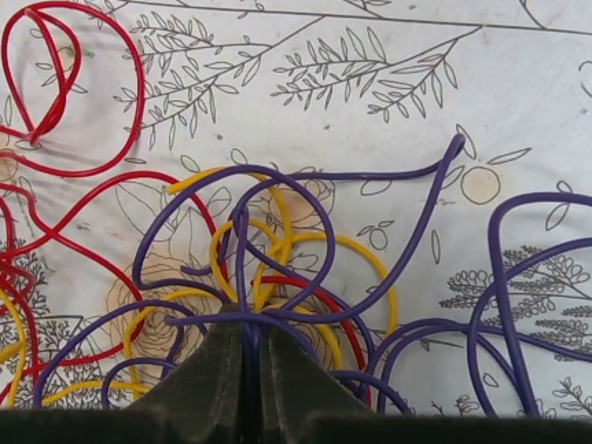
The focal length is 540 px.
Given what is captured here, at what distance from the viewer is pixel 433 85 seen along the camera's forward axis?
0.140 metres

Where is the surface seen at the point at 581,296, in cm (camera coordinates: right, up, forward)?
(6.7, -1.8, 13.1)

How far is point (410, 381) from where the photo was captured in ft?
0.463

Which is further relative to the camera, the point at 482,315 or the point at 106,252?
the point at 106,252

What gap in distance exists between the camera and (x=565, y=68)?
132mm

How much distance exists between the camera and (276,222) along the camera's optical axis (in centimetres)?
15.1

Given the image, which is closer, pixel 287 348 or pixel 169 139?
pixel 287 348

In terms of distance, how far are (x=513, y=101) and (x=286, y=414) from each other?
98 millimetres

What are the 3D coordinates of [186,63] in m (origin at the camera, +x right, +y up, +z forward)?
(-0.032, 0.046, 0.159)

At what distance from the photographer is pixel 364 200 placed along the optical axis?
0.145 m

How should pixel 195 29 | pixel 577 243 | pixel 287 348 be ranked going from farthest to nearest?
pixel 195 29
pixel 577 243
pixel 287 348

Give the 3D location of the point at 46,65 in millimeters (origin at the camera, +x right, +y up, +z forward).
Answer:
(-82, 51, 173)

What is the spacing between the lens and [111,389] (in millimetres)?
166

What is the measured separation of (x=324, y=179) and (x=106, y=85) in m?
0.076

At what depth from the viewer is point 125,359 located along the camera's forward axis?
0.541 feet

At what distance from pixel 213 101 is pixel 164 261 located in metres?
0.050

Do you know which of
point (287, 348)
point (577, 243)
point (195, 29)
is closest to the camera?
point (287, 348)

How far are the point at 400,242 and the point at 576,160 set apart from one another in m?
0.045

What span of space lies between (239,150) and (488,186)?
0.219 feet

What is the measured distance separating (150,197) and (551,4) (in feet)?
0.383

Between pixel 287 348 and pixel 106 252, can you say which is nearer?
pixel 287 348

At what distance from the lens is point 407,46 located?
142mm

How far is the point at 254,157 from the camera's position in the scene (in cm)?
15.3
